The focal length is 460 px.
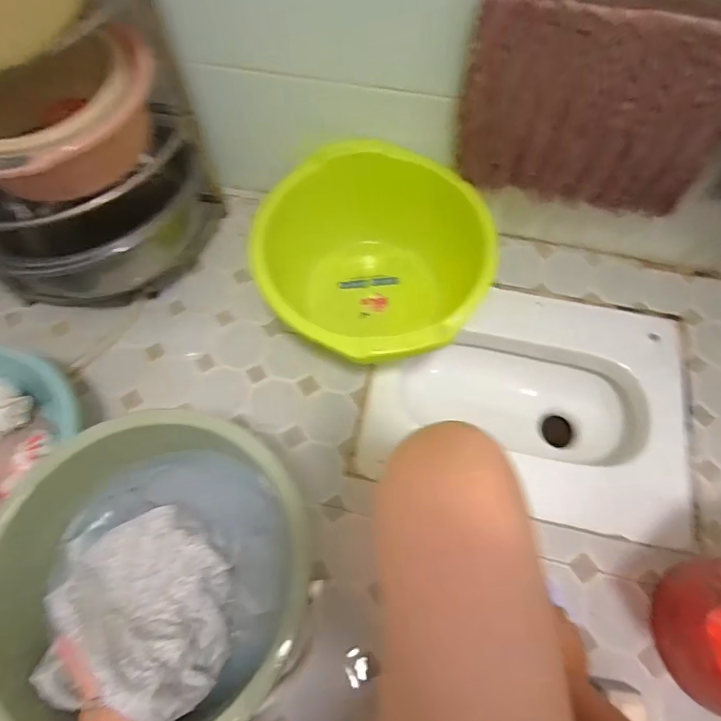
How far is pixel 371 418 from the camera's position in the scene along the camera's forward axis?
2.764 feet

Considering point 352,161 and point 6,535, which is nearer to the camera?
point 6,535

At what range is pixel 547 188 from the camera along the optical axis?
752 mm

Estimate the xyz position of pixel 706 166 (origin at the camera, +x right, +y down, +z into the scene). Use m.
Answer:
(0.510, -0.285, 0.672)

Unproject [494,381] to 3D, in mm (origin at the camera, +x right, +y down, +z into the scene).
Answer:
(277, 44, 943)

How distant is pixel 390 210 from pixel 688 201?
486 millimetres

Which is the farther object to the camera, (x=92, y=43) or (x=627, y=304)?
(x=627, y=304)

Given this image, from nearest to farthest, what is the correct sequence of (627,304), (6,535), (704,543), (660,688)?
(6,535) → (660,688) → (704,543) → (627,304)

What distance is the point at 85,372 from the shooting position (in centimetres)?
81.7

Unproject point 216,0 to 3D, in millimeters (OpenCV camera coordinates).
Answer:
(-218, -544, 690)

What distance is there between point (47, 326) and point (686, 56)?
1067 mm

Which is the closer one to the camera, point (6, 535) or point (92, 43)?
point (6, 535)

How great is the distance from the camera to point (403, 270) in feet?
2.873

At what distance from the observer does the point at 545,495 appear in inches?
30.06

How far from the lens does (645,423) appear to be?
80.7 cm

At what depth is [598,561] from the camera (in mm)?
694

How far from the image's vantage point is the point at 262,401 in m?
0.830

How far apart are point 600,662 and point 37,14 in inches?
43.39

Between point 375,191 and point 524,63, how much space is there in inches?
11.78

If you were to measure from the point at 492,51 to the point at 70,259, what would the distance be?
0.701 metres

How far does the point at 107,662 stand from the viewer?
1.273 feet

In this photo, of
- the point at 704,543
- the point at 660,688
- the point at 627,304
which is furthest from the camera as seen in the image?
the point at 627,304

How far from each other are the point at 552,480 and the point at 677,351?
0.354 m
